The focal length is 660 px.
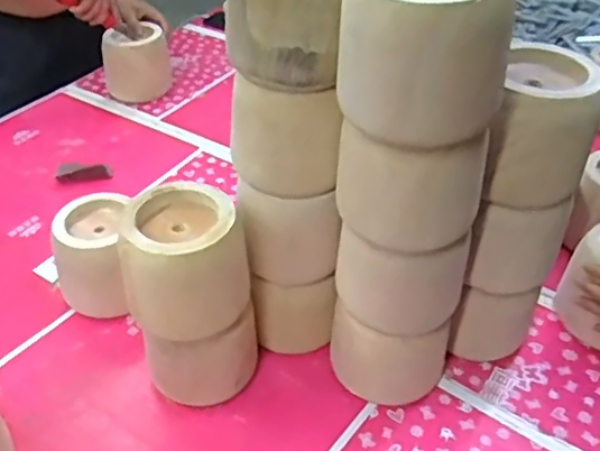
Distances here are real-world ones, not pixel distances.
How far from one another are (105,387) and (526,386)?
21.05 inches

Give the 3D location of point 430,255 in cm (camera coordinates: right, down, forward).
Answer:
(12.5, 2.9, 65.0)

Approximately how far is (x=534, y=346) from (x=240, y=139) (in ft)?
1.634

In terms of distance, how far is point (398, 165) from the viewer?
56.5cm

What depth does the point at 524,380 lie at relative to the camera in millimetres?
864

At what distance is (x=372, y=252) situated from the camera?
664 millimetres

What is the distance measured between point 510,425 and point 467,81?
18.58 inches

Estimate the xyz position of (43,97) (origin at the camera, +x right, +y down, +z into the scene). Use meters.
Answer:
(-0.560, -0.281, 1.398)

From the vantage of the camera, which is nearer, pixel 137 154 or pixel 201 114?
pixel 137 154

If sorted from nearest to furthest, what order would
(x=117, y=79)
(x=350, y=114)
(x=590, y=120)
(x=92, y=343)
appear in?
(x=350, y=114), (x=590, y=120), (x=92, y=343), (x=117, y=79)

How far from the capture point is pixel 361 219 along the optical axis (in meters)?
0.644

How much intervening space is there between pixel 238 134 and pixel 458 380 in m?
0.428

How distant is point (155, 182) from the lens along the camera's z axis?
1.153 m

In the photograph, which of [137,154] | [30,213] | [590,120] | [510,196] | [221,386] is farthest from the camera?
[137,154]

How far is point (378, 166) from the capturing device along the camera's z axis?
577 mm

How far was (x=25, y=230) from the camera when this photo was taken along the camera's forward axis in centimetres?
104.5

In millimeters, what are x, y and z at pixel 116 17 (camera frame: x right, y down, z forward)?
(-348, -394, 1222)

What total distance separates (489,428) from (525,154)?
0.342 m

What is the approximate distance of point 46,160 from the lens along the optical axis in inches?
46.34

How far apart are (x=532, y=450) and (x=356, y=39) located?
53.3 cm

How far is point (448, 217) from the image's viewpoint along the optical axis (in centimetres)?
61.6

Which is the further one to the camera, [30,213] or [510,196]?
[30,213]

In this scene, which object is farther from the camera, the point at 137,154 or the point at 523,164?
the point at 137,154
